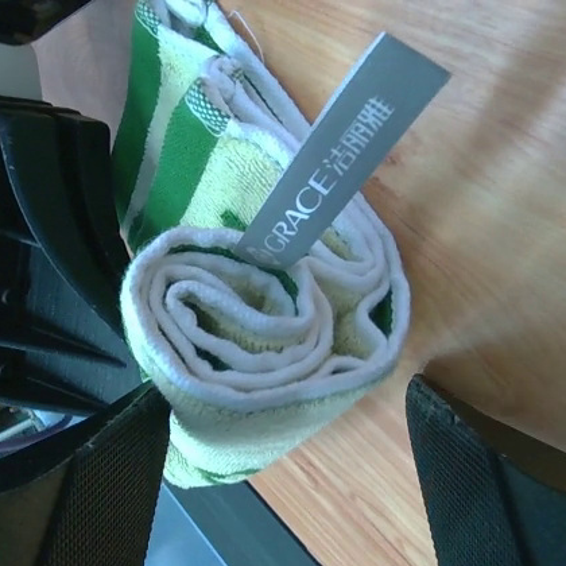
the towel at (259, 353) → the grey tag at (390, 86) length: 0.065 m.
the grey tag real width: 0.014 m.
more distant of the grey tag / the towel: The towel.
